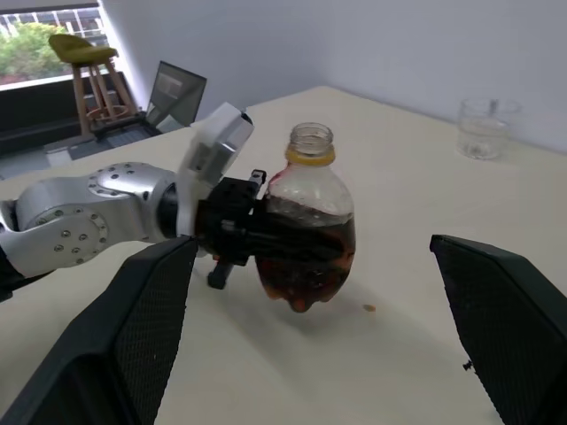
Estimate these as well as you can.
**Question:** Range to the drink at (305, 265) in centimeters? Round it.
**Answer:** 25

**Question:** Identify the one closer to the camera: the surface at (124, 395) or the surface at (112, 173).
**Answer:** surface at (124, 395)

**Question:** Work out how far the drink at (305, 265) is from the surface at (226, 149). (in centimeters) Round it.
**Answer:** 10

